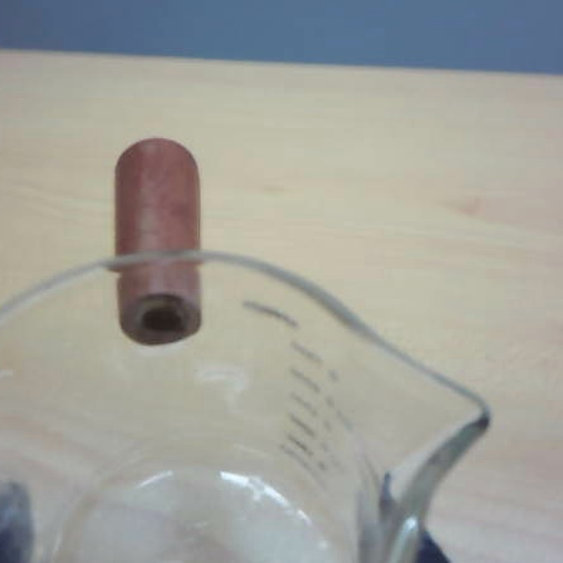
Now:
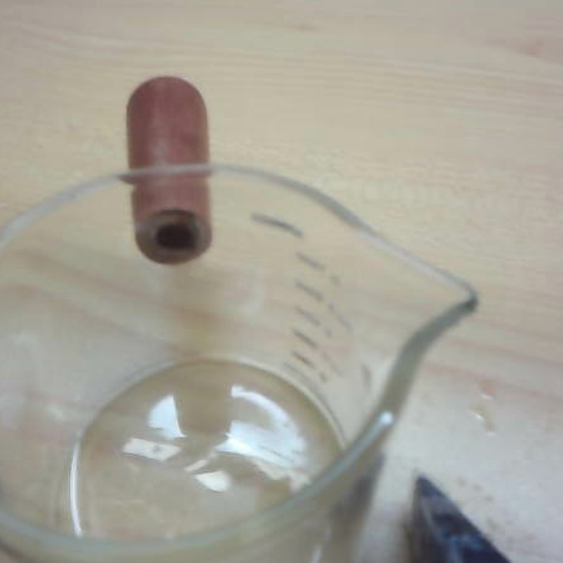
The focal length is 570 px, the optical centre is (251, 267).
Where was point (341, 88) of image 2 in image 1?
[304, 249]
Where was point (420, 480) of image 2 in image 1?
out of view
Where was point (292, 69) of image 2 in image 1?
[261, 231]
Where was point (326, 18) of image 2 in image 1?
[291, 179]
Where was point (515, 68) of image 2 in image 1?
[456, 228]
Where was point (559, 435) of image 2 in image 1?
out of view
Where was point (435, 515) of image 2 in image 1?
out of view
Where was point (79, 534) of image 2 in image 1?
out of view
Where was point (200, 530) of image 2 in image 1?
out of view
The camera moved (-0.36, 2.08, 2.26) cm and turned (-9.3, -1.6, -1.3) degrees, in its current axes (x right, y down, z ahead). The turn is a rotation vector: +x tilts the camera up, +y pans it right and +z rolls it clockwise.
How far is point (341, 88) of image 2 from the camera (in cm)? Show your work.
In image 1: (304, 249)
Lens distortion: small
Corrected for the turn = (304, 249) rotated by (9.3, 1.6, 1.3) degrees = (323, 156)
Parallax in y = 156 − 88 = 68 px
Pixels from centre = 156 − 267 = -111 px
Depth = (focal length × move down − pixels from centre × move ahead) / parallax = (570 × 2.08 − (-111) × 2.26) / 68 = (1185.6 − (-250.86)) / 68 = 1436.46 / 68 = 21.1 cm
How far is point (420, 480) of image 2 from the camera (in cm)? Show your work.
In image 1: out of view, so can't triangulate
Estimated depth ≈ 10.5 cm
